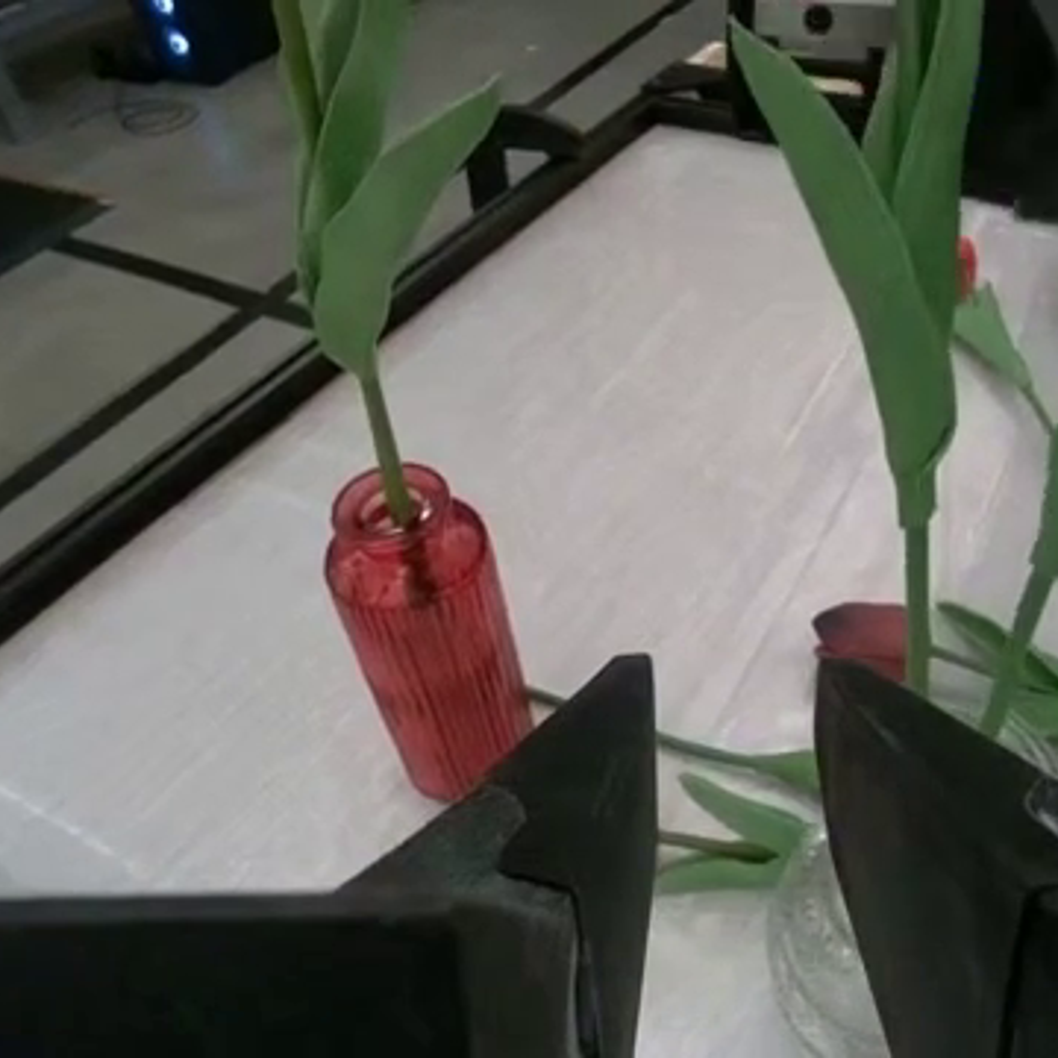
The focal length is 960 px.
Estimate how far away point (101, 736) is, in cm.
38.8
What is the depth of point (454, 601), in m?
0.291
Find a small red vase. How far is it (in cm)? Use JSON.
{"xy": [421, 624], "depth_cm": 29.0}
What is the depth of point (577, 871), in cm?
6.1
